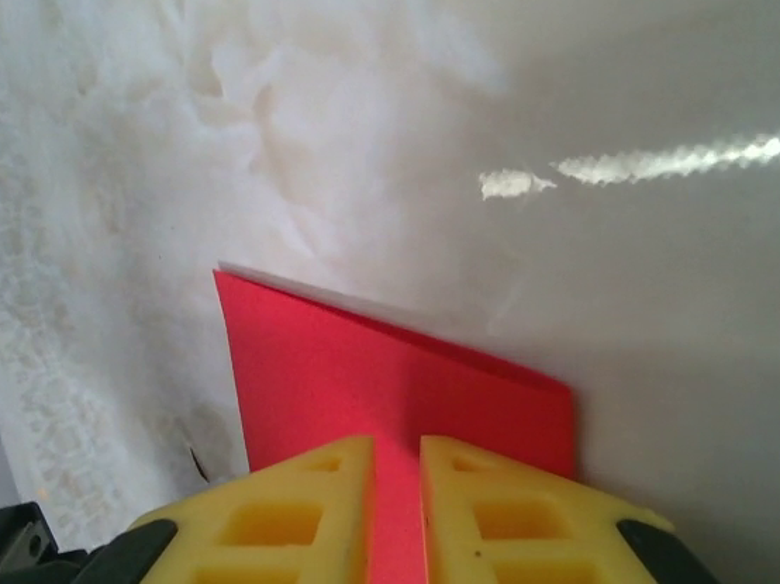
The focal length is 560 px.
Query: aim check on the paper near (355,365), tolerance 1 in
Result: yep
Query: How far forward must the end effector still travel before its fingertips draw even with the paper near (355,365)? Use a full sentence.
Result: The paper near (355,365) lies ahead of the gripper tips, along the gripper axis, by 1.3 cm.
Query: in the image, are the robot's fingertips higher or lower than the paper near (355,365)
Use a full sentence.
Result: The robot's fingertips are lower in the image.
